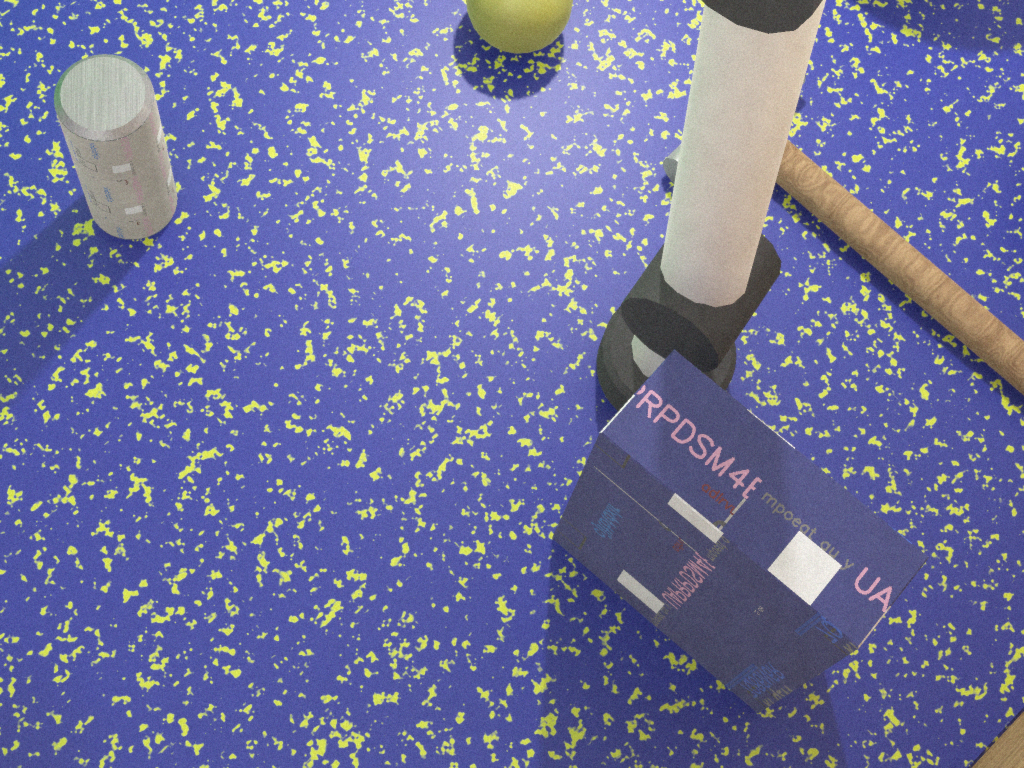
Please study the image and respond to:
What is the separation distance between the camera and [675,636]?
936mm

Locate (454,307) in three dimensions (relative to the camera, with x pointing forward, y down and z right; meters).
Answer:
(1.005, -0.047, -0.035)

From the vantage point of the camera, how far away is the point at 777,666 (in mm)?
850

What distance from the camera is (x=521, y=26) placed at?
102.1cm

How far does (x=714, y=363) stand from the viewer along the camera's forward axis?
2.856 ft

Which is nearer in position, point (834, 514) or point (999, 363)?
point (834, 514)

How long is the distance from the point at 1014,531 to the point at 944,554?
1.85 inches

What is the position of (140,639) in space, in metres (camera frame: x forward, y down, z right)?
(0.920, 0.143, -0.208)

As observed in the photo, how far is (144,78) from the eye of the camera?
0.890 metres

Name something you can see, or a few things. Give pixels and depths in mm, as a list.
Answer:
- box (731, 537): 762 mm

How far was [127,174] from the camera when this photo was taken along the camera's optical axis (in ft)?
3.013

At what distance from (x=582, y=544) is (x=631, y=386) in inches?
3.92

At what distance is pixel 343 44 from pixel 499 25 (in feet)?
0.351

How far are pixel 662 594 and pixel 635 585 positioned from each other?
0.084 ft

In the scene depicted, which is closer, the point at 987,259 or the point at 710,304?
the point at 710,304

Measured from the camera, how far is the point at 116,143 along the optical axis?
88.3 centimetres

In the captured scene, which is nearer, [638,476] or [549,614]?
[638,476]

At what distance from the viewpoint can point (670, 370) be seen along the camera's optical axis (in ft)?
2.583
